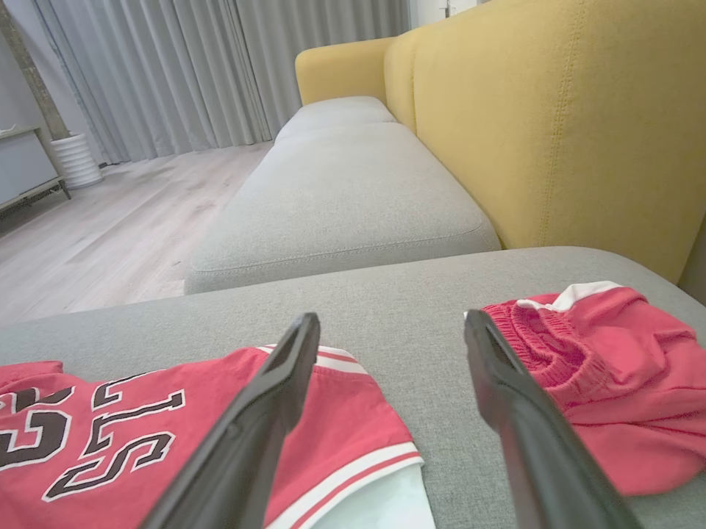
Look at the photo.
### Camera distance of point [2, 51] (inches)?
106.0

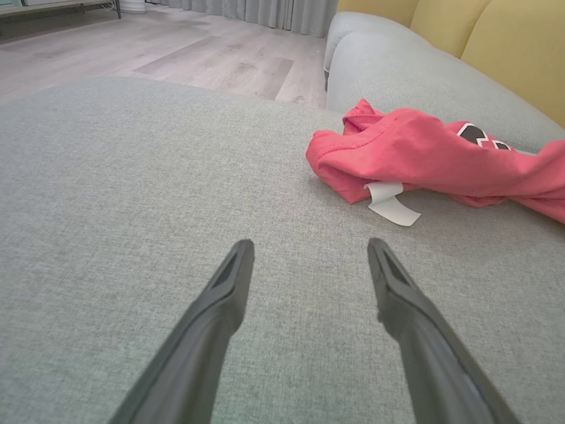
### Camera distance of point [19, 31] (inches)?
71.9

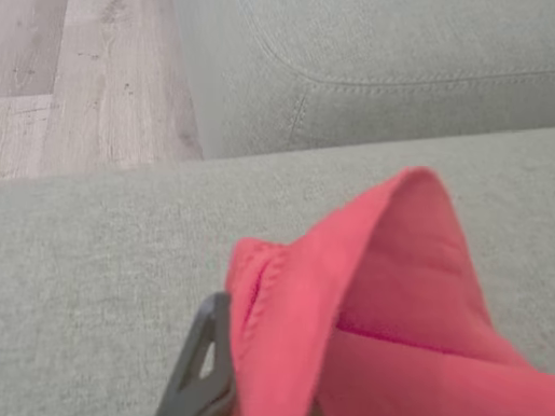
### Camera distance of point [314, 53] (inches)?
16.5

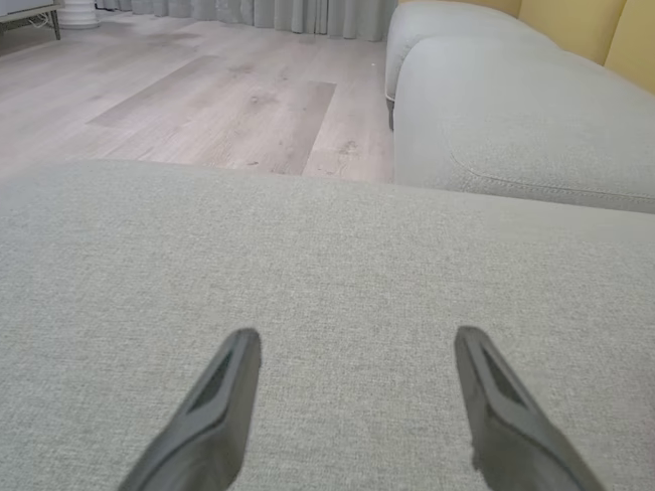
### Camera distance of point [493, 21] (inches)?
76.0

